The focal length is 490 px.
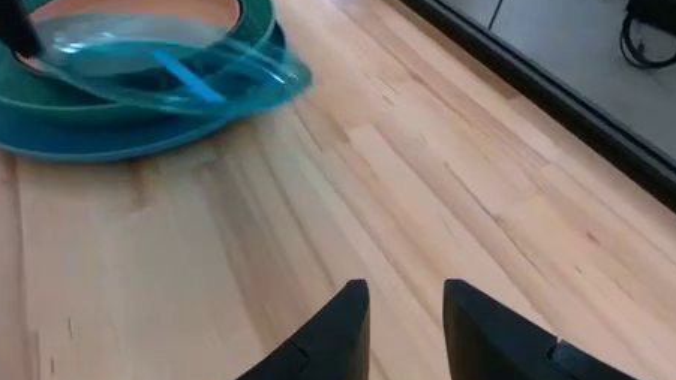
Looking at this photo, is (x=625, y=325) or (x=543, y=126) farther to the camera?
(x=543, y=126)

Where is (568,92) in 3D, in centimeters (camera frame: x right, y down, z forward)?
(18.4, -7.8, 37.8)

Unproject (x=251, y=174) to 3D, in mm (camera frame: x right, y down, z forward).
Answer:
(-62, -11, 354)

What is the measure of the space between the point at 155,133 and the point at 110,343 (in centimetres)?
15.6

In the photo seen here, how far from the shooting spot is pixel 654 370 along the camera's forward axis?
238 millimetres

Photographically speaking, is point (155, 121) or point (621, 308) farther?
point (155, 121)

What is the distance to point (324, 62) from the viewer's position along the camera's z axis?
45.6 centimetres

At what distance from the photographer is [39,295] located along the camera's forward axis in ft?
0.945

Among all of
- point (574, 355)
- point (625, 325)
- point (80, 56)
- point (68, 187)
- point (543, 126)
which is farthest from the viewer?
point (543, 126)

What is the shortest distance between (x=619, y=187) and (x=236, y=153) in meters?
0.278

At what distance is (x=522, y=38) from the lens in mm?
2062

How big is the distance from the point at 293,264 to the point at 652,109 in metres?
1.857

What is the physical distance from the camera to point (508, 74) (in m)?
0.422

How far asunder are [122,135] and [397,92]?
22.0cm

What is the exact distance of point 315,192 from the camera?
33.8 cm

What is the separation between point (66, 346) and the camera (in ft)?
0.866

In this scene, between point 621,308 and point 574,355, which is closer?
point 574,355

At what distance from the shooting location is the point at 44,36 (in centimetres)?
27.6

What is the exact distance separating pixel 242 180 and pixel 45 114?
0.470ft

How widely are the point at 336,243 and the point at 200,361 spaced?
105mm

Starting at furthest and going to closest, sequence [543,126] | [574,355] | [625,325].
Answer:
[543,126] > [625,325] > [574,355]

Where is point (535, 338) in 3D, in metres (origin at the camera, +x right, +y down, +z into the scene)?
(0.031, 0.024, 0.074)

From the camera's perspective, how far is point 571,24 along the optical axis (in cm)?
213.3
